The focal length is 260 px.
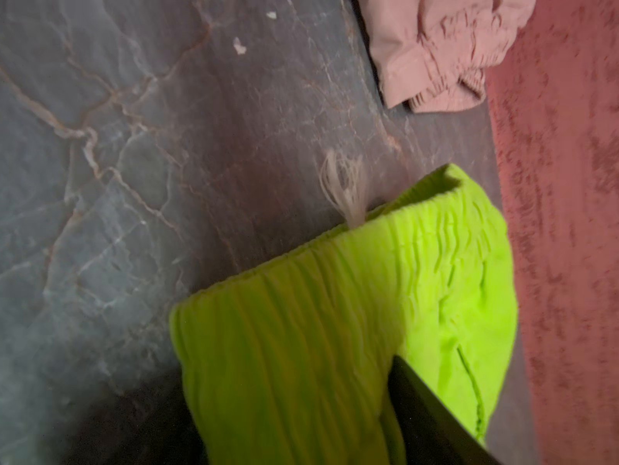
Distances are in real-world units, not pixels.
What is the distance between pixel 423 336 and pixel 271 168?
93 millimetres

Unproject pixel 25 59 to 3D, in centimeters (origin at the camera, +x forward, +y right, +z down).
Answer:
(6.7, -7.9, -4.5)

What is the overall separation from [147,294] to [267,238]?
5.2 centimetres

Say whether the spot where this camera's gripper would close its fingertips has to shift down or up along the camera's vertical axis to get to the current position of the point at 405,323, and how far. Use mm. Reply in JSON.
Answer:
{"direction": "up", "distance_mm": 19}

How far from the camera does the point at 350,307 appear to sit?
0.253ft

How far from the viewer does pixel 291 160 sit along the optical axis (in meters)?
0.13

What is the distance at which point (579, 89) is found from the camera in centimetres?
33.6

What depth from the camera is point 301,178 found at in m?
0.14

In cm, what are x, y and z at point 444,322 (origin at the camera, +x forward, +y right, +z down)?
(13.6, 6.7, 4.2)

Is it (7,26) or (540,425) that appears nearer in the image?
(7,26)

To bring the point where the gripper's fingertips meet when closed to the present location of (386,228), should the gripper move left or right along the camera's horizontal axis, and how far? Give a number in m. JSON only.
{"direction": "right", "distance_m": 0.032}

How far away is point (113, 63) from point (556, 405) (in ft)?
2.24

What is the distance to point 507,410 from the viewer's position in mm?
362

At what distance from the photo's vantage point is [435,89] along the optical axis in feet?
0.59

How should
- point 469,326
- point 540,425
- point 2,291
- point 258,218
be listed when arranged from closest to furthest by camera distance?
point 2,291 < point 258,218 < point 469,326 < point 540,425

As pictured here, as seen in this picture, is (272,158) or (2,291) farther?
(272,158)

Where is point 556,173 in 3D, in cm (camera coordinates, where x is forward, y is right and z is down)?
(37.3, 33.7, -7.7)

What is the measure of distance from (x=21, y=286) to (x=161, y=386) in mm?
50

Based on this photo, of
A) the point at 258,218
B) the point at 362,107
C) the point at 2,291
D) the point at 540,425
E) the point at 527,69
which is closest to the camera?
the point at 2,291

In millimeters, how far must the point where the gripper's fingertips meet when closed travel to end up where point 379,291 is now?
43

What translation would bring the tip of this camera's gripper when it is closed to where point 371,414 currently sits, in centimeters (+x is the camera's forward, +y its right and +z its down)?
(-2.4, 2.2, -0.3)

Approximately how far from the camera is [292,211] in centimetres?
13.0

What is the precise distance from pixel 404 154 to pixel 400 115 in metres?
0.03

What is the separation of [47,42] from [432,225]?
0.456 ft

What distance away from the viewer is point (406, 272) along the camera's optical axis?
0.10 meters

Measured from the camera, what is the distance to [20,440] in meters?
0.07

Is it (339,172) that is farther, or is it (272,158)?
(339,172)
